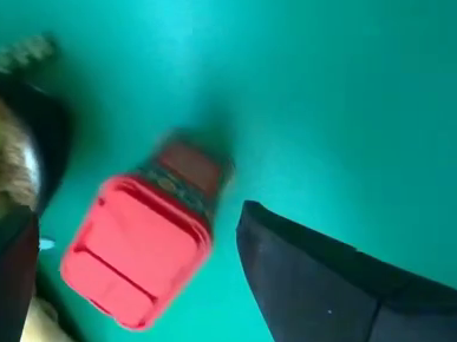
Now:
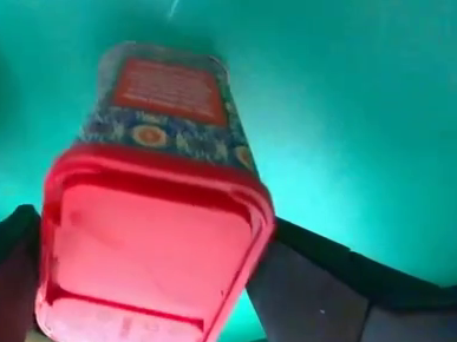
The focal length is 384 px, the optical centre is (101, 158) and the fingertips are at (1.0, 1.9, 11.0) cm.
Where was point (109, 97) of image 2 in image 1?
[155, 158]
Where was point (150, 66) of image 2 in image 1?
[185, 150]
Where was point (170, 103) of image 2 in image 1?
[186, 175]
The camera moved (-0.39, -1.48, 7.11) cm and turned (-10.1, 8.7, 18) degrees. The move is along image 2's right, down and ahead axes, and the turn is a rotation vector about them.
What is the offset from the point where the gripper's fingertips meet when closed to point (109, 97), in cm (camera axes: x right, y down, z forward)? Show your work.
In image 1: (155, 158)
Lens distortion: too large to triangulate
Depth by eye ≈ 10.0 cm
Right of the camera = (x - centre x) · depth / focal length = (109 - 101) · 10.0 / 384 = 0.2 cm
Down from the camera = (y - centre y) · depth / focal length = (97 - 158) · 10.0 / 384 = -1.6 cm
Offset = (right, down, depth) - fingertips = (0.2, -1.6, 10.0) - (1.0, 1.9, 11.0) = (-0.8, -3.5, -1.0) cm
Would closing now pinch that exact spot? no
